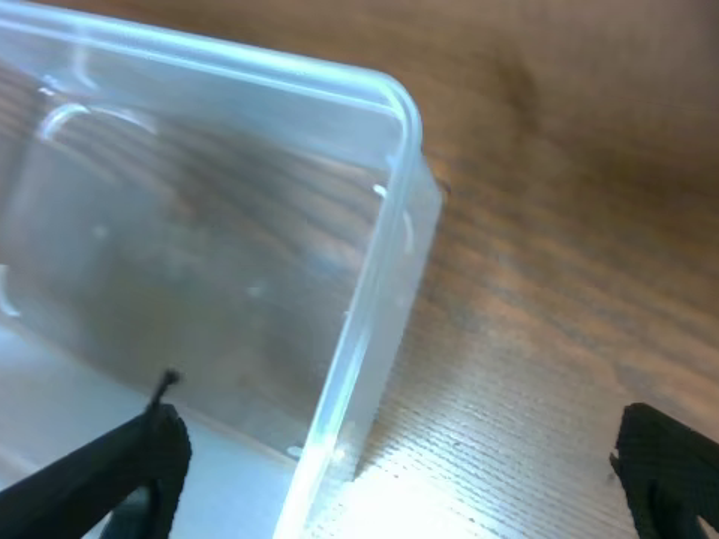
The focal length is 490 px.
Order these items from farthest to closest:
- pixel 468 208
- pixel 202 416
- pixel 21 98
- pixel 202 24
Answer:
pixel 21 98, pixel 202 24, pixel 202 416, pixel 468 208

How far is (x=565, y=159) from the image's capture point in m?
0.221

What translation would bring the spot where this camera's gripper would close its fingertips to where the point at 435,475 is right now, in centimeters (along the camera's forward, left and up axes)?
(13.5, -2.9, -6.4)

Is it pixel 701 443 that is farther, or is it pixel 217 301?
pixel 217 301

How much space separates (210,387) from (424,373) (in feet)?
0.413

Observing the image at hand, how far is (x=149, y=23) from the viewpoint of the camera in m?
0.330

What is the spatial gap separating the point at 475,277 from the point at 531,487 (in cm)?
9.9

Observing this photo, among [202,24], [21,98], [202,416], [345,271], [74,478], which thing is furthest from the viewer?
[21,98]

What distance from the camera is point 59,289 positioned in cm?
33.5

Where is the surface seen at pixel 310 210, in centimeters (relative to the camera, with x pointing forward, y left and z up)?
(27.0, 2.6, 3.2)

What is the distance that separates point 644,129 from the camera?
0.210 metres

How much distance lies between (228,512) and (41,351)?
0.171 meters

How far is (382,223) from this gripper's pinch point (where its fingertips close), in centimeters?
7.2

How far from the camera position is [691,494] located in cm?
6.6

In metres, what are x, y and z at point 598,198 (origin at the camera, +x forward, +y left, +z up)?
(0.214, -0.110, 0.033)

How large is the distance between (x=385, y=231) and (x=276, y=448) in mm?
166

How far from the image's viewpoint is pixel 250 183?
11.29 inches

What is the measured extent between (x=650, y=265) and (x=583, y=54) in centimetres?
10.6

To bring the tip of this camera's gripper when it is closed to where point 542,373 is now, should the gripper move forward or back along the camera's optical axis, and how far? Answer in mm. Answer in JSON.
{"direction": "forward", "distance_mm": 121}

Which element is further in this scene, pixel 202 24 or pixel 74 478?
pixel 202 24

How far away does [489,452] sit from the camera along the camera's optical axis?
0.727 feet

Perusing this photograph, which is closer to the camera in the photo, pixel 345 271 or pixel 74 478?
pixel 74 478

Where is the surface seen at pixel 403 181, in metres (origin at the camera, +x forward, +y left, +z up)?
(0.145, -0.014, 0.026)

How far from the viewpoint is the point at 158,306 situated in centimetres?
30.3

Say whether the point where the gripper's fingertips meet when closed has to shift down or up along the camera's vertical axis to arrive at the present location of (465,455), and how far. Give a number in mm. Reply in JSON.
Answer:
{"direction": "down", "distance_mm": 54}

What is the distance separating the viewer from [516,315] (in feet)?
0.732

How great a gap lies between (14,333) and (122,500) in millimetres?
333
